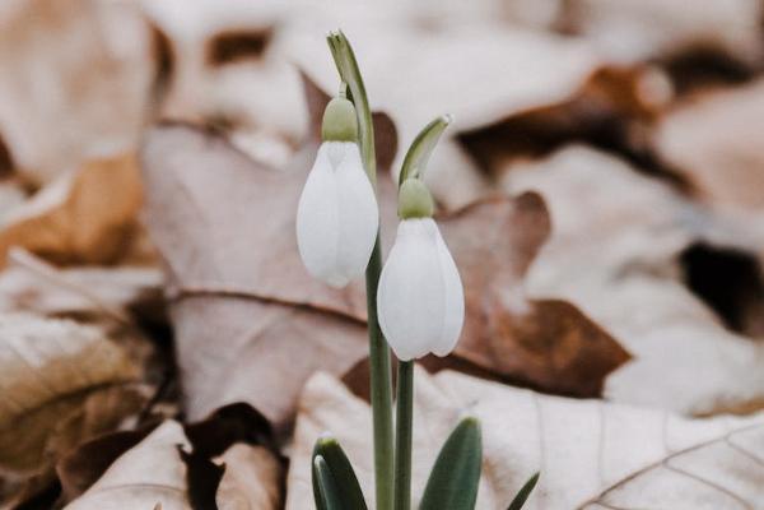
estimated 3D distance, the narrow green leaf near (x=355, y=97) to the drooping flower head near (x=338, y=203) - 0.017m.
the narrow green leaf near (x=355, y=97) longest dimension - 0.020m.
camera-to-drooping flower head near (x=338, y=203) distance - 0.181m.
the drooping flower head near (x=338, y=203) length - 0.023m.
the drooping flower head near (x=338, y=203) est. width - 0.009m.
